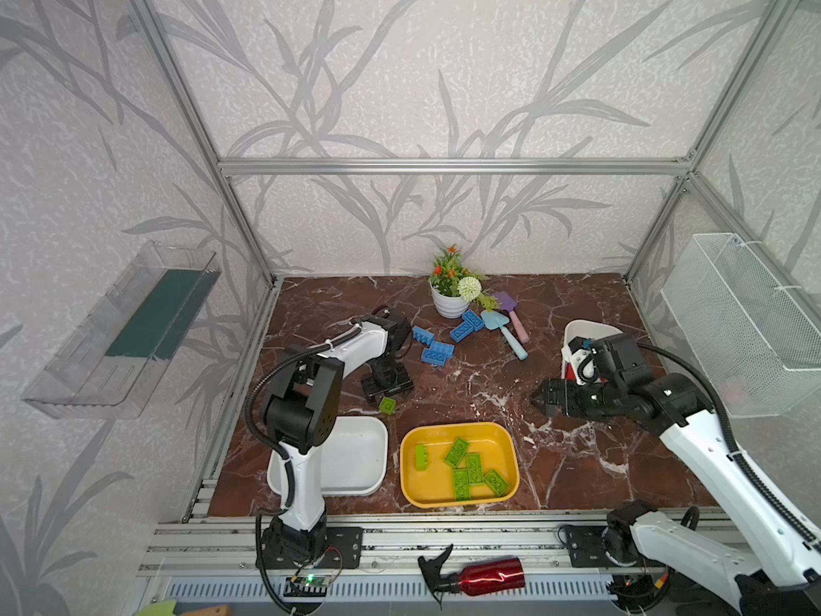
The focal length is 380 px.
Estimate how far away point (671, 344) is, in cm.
108.2
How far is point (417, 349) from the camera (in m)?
1.048
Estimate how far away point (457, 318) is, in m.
1.116
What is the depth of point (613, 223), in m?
1.125
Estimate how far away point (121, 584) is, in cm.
69.6
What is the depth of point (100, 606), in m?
0.647
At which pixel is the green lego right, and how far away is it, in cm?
(455, 454), 85.1 cm
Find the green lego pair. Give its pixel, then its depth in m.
(494, 479), 0.815 m
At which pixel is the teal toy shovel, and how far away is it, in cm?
(492, 320), 109.7 cm
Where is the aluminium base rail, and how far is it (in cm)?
(392, 545), 76.5 cm
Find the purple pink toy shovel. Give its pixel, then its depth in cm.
(506, 302), 116.2 cm
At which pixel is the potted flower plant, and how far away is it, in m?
(455, 288), 1.013 m
